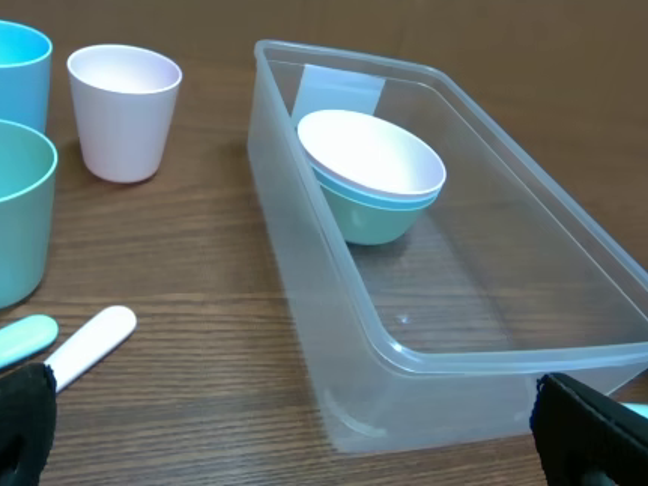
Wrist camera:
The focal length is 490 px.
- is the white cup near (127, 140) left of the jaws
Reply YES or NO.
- YES
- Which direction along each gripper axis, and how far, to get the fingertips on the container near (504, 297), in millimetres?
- Measured from the fingertips in the gripper's own frame, the container near (504, 297) lies 154 millimetres to the right, 141 millimetres down and 229 millimetres forward.
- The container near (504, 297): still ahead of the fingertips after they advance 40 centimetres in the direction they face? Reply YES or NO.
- NO
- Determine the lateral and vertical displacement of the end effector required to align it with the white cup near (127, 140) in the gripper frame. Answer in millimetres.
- Move 120 millimetres to the left and 31 millimetres down.
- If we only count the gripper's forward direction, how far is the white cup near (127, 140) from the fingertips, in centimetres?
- Something like 26.0 centimetres.
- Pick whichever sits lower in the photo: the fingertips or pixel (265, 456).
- In the photo, pixel (265, 456) appears lower than the fingertips.
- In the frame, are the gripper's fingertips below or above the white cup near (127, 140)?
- The gripper's fingertips appear below the white cup near (127, 140) in the frame.
